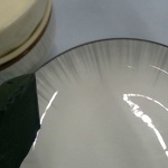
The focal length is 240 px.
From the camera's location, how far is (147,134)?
0.193m

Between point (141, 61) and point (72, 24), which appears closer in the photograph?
point (141, 61)

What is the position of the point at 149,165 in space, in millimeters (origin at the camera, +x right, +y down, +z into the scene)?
(51, 62, 185)

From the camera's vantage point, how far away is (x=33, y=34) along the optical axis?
17.5cm

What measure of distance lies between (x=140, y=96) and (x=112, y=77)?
2.9cm

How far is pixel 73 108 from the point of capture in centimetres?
20.8

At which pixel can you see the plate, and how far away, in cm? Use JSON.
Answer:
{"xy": [138, 140], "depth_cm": 19.3}

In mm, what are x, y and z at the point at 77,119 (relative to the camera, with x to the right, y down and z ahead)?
(-4, 29, 206)

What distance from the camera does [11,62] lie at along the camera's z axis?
179 mm

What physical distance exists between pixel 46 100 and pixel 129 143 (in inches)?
2.99

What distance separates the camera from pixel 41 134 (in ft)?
0.664

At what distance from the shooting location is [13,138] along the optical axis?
0.078m

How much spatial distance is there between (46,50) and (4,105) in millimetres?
133

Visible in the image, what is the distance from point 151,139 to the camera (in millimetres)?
191

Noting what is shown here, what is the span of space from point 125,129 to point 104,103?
2.7 centimetres

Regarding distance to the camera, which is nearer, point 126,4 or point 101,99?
point 101,99

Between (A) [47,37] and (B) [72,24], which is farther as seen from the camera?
(B) [72,24]

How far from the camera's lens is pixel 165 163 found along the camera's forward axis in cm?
18.3
